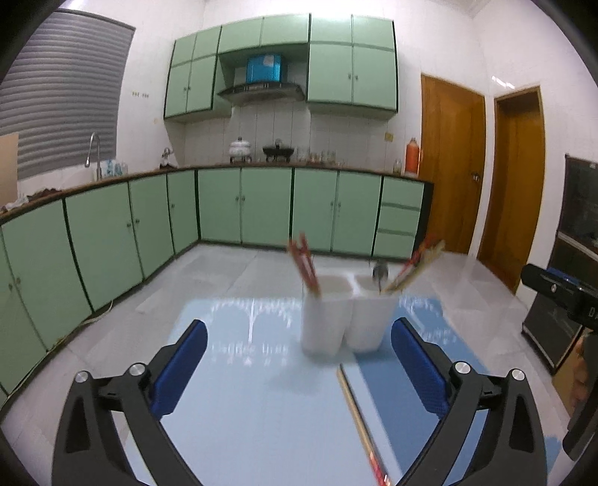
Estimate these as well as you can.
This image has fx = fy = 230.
Quick one: pixel (310, 191) or the holder near (345, 314), which is farther out from the camera? pixel (310, 191)
Tell me how far into the scene pixel (480, 215) sits, measured from the camera. 208 cm
Is the separation between pixel (179, 183) and the camera under 90 cm? (Y/N) N
How far would I have to move to get from the holder near (345, 314) to pixel (341, 230) in a straight line? 166 cm
If I drew a straight line from pixel (232, 402) to pixel (480, 215), how long would it be? 298 cm
